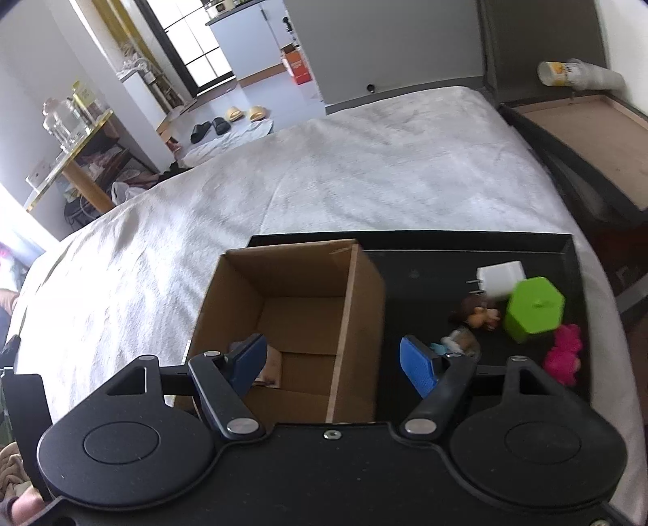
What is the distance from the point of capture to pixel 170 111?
101.37 inches

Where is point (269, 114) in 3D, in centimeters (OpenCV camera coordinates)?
(-41.0, -99.5, 175.9)

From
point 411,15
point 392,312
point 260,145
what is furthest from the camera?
point 411,15

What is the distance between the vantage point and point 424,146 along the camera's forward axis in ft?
1.475

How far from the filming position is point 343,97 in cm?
142.4

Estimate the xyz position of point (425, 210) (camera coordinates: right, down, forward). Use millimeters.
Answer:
(123, -76, 385)

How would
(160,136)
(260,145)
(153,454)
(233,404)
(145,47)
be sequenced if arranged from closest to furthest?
(153,454) → (233,404) → (260,145) → (160,136) → (145,47)

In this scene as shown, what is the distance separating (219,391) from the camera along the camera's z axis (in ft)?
0.229

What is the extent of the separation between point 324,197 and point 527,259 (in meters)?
0.308

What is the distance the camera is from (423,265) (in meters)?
0.333

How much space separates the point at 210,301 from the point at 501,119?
1.810ft

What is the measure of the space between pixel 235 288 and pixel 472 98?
1.803 feet

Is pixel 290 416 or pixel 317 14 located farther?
pixel 317 14

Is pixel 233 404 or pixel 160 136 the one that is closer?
pixel 233 404

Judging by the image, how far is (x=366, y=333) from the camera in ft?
0.815

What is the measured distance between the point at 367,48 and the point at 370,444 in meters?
1.593

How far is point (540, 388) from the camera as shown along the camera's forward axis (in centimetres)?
6.7

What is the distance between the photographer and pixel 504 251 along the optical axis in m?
0.304

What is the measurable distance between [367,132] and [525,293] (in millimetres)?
411

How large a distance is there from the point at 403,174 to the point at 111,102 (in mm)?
1794

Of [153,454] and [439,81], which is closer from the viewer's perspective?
[153,454]

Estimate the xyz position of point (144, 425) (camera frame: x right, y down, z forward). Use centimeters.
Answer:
(-4.1, 3.5, 5.0)

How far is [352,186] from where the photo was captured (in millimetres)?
457
